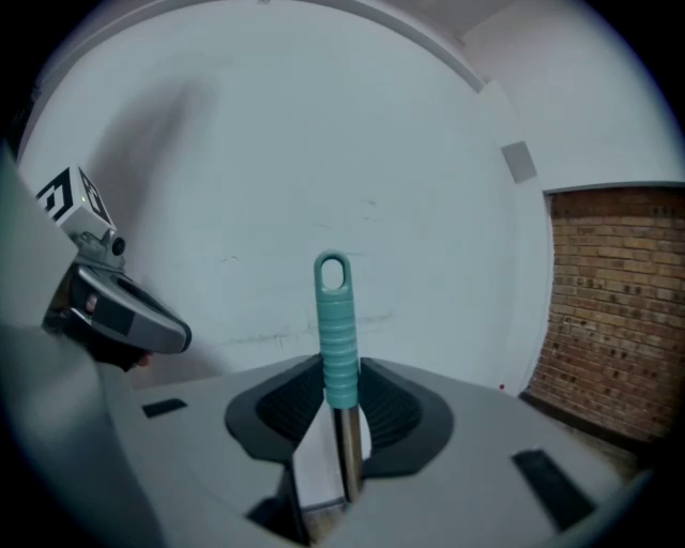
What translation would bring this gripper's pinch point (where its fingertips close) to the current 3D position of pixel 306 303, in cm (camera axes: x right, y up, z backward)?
(-5.0, 0.7, -13.6)

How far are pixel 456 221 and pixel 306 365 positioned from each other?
46.7cm

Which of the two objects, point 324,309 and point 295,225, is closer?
point 324,309

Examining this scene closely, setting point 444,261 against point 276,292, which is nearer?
point 276,292

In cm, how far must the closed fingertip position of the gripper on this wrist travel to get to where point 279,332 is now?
15.7

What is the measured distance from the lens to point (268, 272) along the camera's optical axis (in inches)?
8.66

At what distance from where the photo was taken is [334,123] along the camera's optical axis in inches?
9.33

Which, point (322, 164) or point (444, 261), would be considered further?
point (444, 261)

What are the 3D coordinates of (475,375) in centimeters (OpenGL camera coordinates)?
(56.0, -43.2, -50.3)

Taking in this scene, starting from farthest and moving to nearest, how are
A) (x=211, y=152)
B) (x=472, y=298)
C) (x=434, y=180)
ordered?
(x=472, y=298)
(x=434, y=180)
(x=211, y=152)

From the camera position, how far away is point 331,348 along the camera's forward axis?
0.10 meters

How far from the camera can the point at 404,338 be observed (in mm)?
319

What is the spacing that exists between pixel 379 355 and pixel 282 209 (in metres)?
0.32

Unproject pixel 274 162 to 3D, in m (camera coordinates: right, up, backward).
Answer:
(-0.106, 0.172, -0.210)

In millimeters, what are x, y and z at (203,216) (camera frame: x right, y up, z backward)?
(-198, 80, -180)

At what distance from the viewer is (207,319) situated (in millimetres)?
189

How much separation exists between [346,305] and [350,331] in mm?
17

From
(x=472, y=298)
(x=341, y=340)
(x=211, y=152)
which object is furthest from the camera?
(x=472, y=298)

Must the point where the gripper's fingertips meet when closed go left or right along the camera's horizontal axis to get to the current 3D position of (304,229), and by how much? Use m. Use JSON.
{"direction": "left", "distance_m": 0.052}

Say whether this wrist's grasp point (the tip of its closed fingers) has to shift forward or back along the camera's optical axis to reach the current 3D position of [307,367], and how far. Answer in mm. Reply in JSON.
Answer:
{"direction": "back", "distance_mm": 21}

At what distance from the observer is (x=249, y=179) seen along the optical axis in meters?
0.20

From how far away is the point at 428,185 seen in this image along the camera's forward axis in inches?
12.75

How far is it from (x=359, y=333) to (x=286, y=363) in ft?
0.68

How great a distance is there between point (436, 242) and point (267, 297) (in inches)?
14.15

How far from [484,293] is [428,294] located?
1.030 ft

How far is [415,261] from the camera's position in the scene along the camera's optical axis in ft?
1.04

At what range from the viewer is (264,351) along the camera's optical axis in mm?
222
